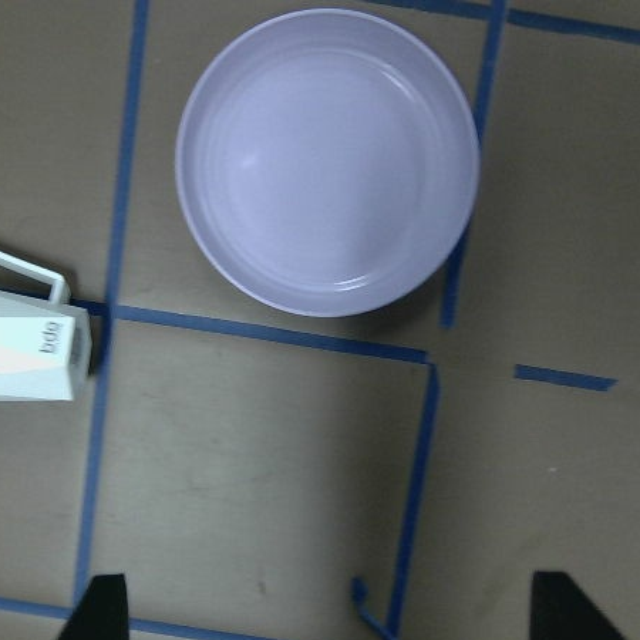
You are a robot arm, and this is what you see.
How far off are the gripper fingertips from the plate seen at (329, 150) in centimetres? Return JSON.
Answer:
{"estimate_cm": 35.3}
